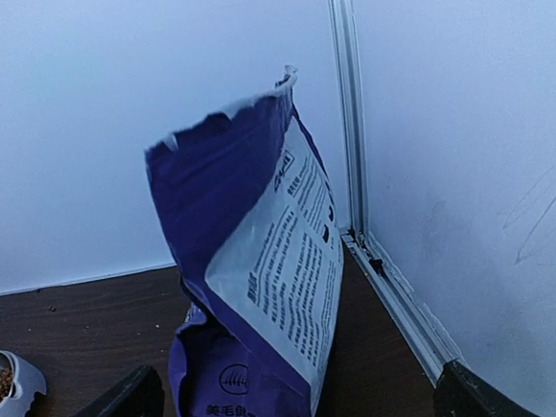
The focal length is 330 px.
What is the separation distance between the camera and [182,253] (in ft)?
0.319

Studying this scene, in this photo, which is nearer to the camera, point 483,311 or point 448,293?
point 483,311

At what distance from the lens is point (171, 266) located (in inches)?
23.32

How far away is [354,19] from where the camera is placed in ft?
1.574

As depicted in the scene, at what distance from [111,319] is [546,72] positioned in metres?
0.624

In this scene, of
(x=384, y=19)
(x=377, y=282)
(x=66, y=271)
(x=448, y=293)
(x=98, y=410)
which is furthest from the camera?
(x=66, y=271)

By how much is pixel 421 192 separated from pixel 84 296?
0.604 meters

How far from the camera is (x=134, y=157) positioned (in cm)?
53.7

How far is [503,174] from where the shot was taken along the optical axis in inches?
9.38

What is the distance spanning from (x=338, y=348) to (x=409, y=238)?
19.4 centimetres

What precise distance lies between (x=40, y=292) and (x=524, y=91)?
32.99 inches

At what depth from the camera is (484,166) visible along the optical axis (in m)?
0.264

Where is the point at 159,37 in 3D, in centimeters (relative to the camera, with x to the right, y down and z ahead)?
(-20.0, -28.4, 46.9)

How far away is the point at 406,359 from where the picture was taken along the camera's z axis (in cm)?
33.2

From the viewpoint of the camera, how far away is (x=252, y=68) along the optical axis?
1.680 feet

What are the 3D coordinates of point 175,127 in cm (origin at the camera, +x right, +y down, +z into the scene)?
(-17.6, -14.0, 53.1)

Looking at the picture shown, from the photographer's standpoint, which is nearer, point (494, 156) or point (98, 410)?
point (98, 410)

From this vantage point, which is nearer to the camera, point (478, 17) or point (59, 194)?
point (478, 17)

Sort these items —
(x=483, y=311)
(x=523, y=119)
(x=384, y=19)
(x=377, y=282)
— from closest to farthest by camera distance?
1. (x=523, y=119)
2. (x=483, y=311)
3. (x=384, y=19)
4. (x=377, y=282)

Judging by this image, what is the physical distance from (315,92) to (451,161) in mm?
297

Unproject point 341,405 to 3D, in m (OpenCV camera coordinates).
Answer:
(0.065, 0.207, 0.294)

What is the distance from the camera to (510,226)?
0.779 feet

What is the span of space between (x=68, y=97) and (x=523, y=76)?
0.642 metres
